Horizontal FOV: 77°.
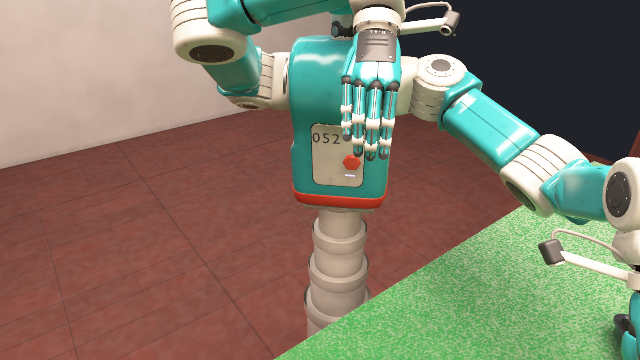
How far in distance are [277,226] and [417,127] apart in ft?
5.519

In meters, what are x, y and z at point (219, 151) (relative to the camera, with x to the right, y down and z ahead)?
(-0.721, -0.204, 2.878)

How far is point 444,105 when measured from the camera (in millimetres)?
593

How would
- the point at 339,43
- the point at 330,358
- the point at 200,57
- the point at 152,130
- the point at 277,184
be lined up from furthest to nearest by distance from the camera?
1. the point at 152,130
2. the point at 277,184
3. the point at 339,43
4. the point at 330,358
5. the point at 200,57

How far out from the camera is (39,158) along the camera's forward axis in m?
2.763

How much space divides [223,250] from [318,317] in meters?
1.114

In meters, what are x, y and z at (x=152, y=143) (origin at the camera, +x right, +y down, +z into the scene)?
(-1.251, -0.273, 2.998)

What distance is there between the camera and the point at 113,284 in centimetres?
173.6

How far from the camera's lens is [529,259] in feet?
2.327

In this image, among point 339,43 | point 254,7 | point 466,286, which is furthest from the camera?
point 466,286

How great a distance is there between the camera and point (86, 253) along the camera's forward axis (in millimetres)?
1913

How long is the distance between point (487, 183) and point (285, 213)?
4.154 feet

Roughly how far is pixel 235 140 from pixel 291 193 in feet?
2.943

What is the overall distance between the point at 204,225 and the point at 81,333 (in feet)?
2.439

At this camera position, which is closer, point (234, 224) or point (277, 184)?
point (234, 224)

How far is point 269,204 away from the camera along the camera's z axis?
227.9cm

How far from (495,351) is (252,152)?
2463mm

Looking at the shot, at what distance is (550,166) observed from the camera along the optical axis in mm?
470

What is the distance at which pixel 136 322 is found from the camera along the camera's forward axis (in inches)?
61.37

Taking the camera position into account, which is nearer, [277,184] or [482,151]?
[482,151]

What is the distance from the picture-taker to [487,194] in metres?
2.369

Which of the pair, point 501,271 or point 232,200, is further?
point 232,200

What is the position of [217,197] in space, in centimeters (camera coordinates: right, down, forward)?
(-59.9, 10.2, 234.4)
